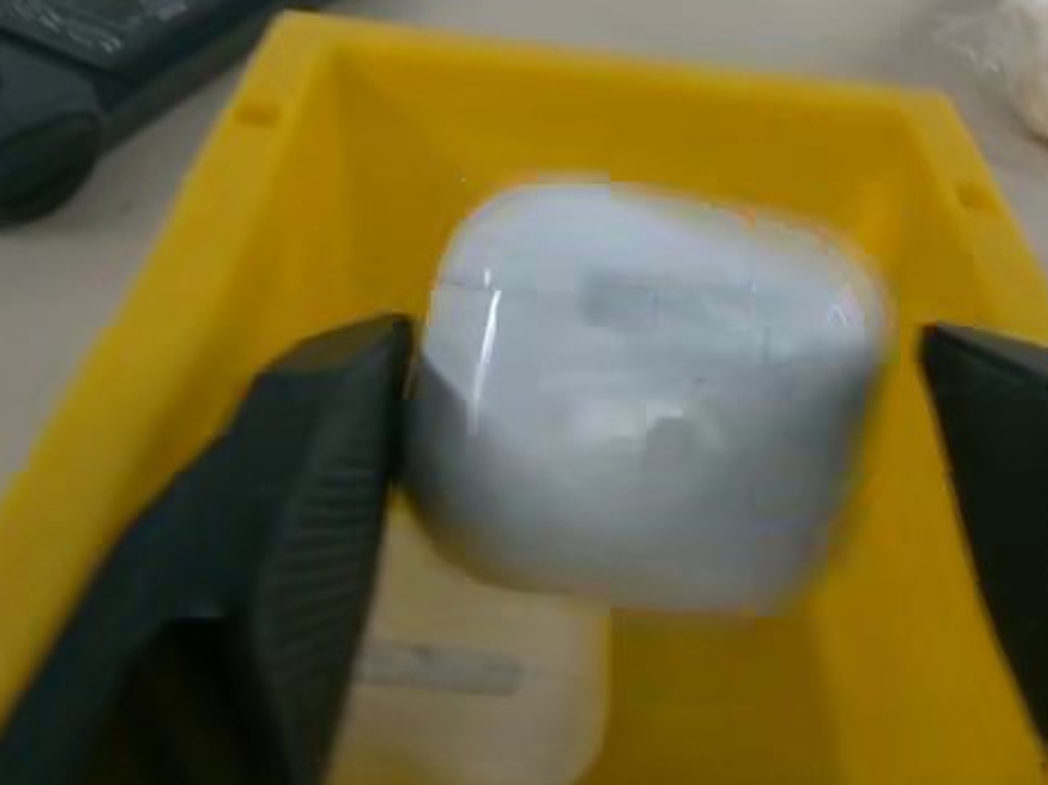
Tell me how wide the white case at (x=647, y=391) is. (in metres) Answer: 0.047
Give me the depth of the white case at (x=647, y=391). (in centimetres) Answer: 8.8
